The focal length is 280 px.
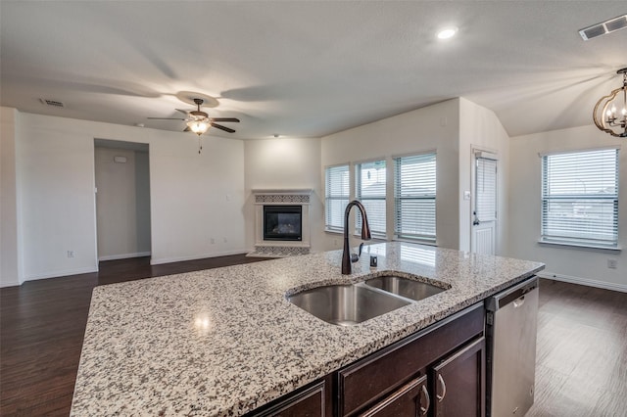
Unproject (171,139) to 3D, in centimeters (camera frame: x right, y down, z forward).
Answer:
(-298, -145, 585)

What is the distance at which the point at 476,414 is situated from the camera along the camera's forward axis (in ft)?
4.49

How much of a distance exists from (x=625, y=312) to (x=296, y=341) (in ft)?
14.6

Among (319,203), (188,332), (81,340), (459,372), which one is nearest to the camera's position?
(188,332)

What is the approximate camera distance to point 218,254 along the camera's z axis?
6.47 m

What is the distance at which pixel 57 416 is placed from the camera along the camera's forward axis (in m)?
1.78

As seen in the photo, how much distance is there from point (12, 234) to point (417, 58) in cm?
629

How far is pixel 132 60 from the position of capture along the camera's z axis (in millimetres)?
2838

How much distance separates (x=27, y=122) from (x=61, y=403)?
4.90 meters

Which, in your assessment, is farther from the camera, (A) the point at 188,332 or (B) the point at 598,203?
(B) the point at 598,203

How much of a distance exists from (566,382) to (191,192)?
6339 mm

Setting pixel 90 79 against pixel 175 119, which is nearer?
pixel 90 79

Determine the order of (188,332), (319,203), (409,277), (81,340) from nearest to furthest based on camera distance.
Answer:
(188,332), (409,277), (81,340), (319,203)

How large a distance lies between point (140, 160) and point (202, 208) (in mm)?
1948

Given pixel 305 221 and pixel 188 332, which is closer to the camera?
pixel 188 332

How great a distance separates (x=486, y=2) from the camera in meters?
2.05

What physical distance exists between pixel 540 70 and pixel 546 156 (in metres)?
2.14

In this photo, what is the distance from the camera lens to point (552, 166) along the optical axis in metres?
4.61

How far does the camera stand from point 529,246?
15.9ft

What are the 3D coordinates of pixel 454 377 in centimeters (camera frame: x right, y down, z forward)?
(60, 73, 119)

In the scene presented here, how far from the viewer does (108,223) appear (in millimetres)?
6191

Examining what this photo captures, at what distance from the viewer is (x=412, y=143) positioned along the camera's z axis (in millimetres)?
4477

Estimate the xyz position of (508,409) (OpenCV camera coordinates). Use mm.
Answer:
(1083, 1115, 1539)
